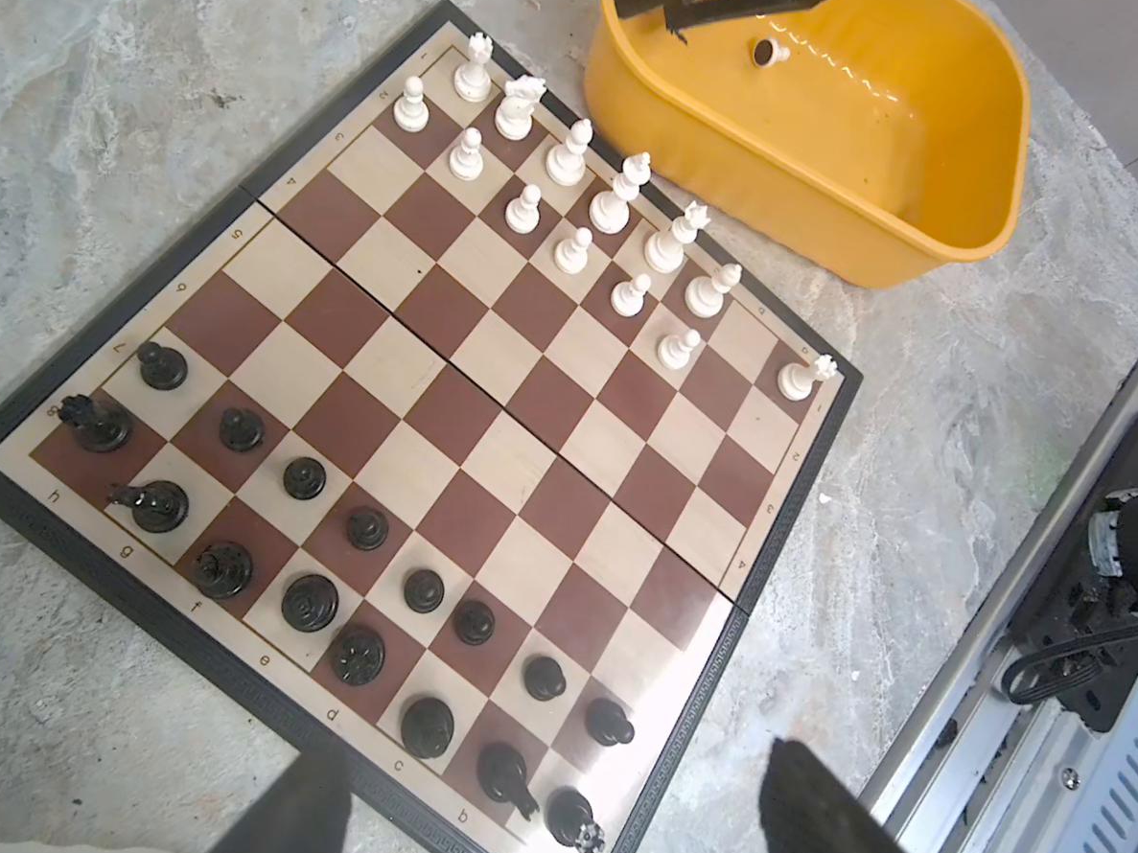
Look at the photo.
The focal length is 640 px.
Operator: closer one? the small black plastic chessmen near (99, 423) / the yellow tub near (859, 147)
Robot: the small black plastic chessmen
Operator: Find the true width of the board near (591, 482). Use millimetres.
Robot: 290 millimetres
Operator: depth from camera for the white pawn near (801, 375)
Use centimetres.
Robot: 33.0 centimetres
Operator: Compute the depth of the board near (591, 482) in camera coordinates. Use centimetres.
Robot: 29.2 centimetres
